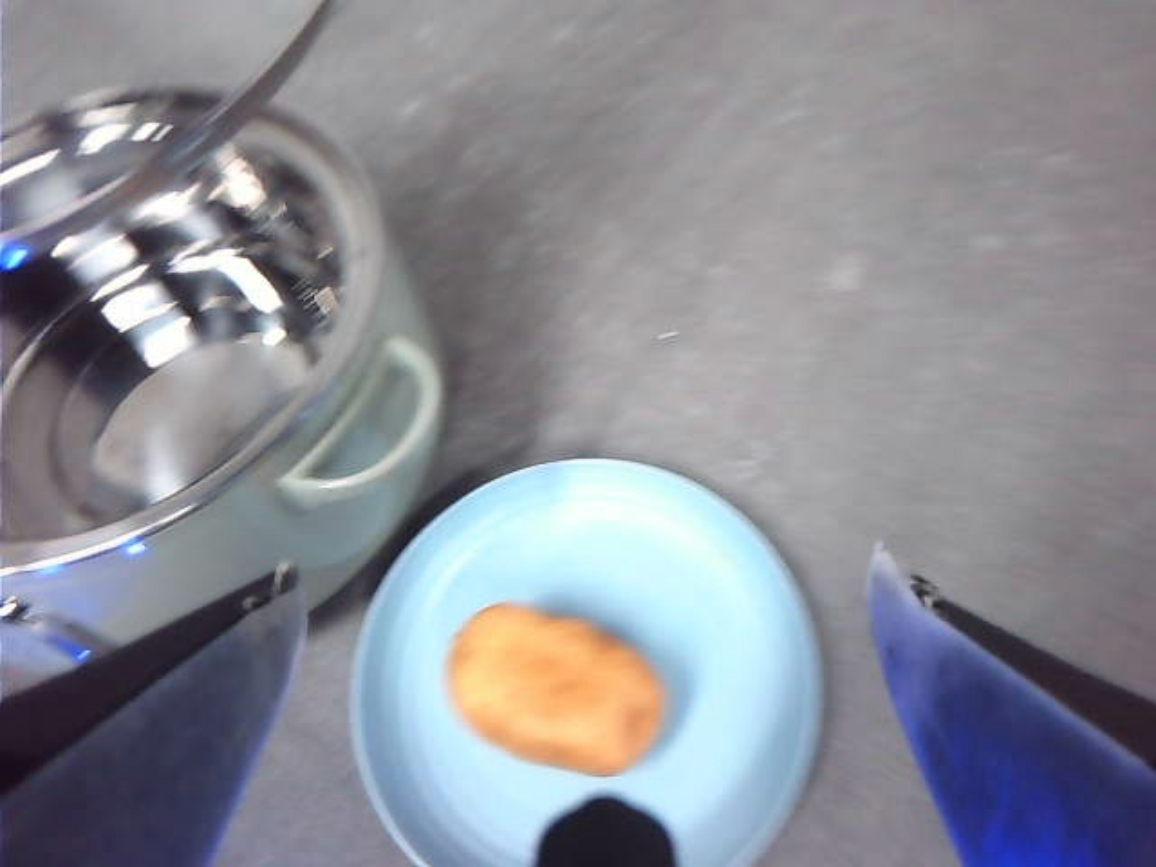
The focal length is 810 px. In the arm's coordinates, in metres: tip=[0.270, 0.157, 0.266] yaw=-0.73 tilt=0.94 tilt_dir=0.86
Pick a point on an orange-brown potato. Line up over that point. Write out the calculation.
Orange-brown potato: at (548, 687)
Going straight down, the gripper lands at: (598, 809)
Offset right in the image ≈ -0.020 m
Offset up in the image ≈ 0.036 m
Image right, in the arm's axes = (cos(yaw), sin(yaw)) = (cos(-0.73), sin(-0.73)) = (0.745, -0.667)
Image up, in the arm's axes = (-sin(yaw), cos(yaw)) = (0.667, 0.745)
Move = offset right × image right + offset up × image up = -0.020 × (0.745, -0.667) + 0.036 × (0.667, 0.745) = (0.009, 0.040) m
New position = tip + move = (0.270, 0.157) + (0.009, 0.040) = (0.279, 0.197) m
Length of the move = √(0.009² + 0.040²) = 0.041 m
Lined up before the move (within 0.02 m)? 0.041 ≥ 0.02, so no
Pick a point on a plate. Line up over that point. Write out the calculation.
Plate: at (616, 542)
Going straight down, the gripper lands at: (598, 809)
Offset right in the image ≈ 0.009 m
Offset up in the image ≈ 0.118 m
Image right, in the arm's axes = (cos(yaw), sin(yaw)) = (cos(-0.73), sin(-0.73)) = (0.745, -0.667)
Image up, in the arm's axes = (-sin(yaw), cos(yaw)) = (0.667, 0.745)
Move = offset right × image right + offset up × image up = 0.009 × (0.745, -0.667) + 0.118 × (0.667, 0.745) = (0.085, 0.082) m
New position = tip + move = (0.270, 0.157) + (0.085, 0.082) = (0.355, 0.239) m
Length of the move = √(0.085² + 0.082²) = 0.118 m
Lined up before the move (within 0.02 m)? 0.118 ≥ 0.02, so no
